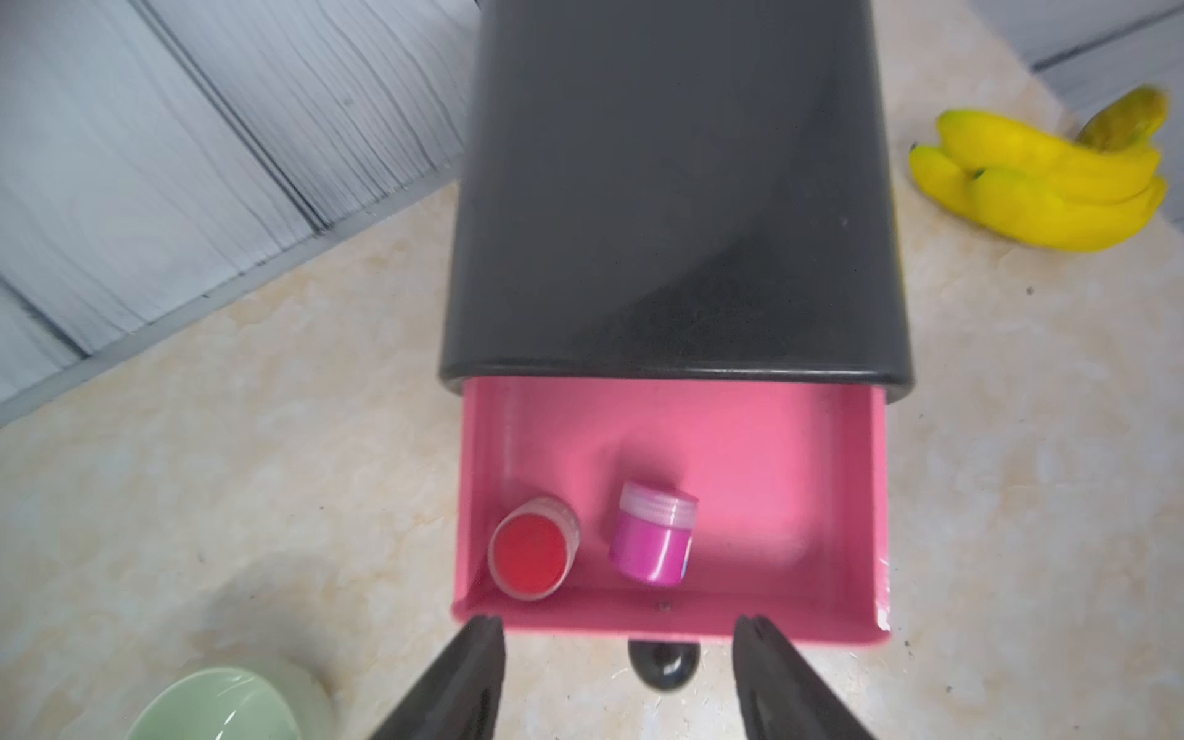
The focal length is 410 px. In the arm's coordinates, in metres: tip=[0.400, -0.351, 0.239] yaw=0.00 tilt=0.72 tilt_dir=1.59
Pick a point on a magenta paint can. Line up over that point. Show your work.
Magenta paint can: pixel (655, 517)
Where the gripper would land: (605, 561)
Offset right in the image ~ 0.020 m
Offset up in the image ~ 0.018 m
Image right, in the arm's axes = (cos(yaw), sin(yaw)) = (cos(0.00), sin(0.00)) = (1.000, 0.000)
Image up, in the arm's axes = (-sin(yaw), cos(yaw)) = (0.000, 1.000)
Move = offset right * image right + offset up * image up = 0.020 * (1.000, 0.000) + 0.018 * (0.000, 1.000) = (0.020, 0.018) m
New position = tip + move = (0.400, -0.351) + (0.020, 0.018) = (0.420, -0.333) m
Distance to move = sqrt(0.020**2 + 0.018**2) = 0.027 m
Lined up before the move (within 0.02 m)? 0.027 >= 0.02, so no
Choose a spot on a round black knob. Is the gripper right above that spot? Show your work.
Round black knob: pixel (663, 664)
Where the gripper would land: (605, 561)
Offset right in the image ~ 0.023 m
Offset up in the image ~ -0.035 m
Image right, in the arm's axes = (cos(yaw), sin(yaw)) = (cos(0.00), sin(0.00)) = (1.000, 0.000)
Image up, in the arm's axes = (-sin(yaw), cos(yaw)) = (0.000, 1.000)
Move = offset right * image right + offset up * image up = 0.023 * (1.000, 0.000) + (-0.035) * (0.000, 1.000) = (0.023, -0.035) m
New position = tip + move = (0.400, -0.351) + (0.023, -0.035) = (0.423, -0.386) m
Distance to move = sqrt(0.023**2 + (-0.035)**2) = 0.042 m
Lined up (within 0.02 m)? 0.042 >= 0.02, so no
